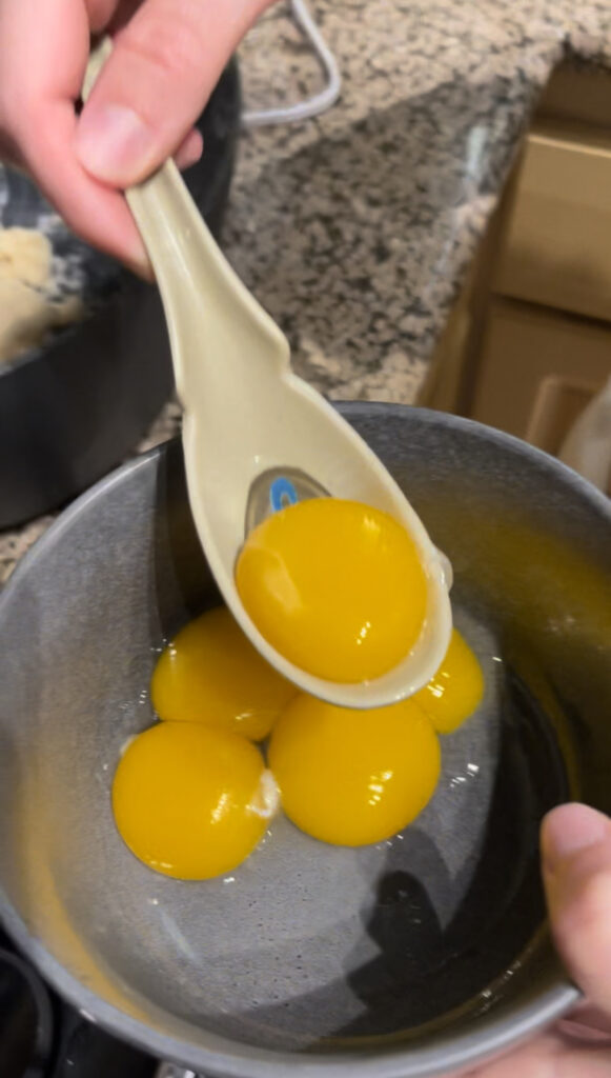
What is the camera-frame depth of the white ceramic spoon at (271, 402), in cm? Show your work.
Edge pixels: (129, 188), (443, 662)
Actual size across the line of sight ≈ 12.4 cm
Apparent size = sqrt((443 - 129)^2 + (662 - 188)^2) = 569 px
Focal length ≈ 850 px
Depth = focal length * actual size / apparent size = 850 * 12.4 / 569 = 18.5 cm
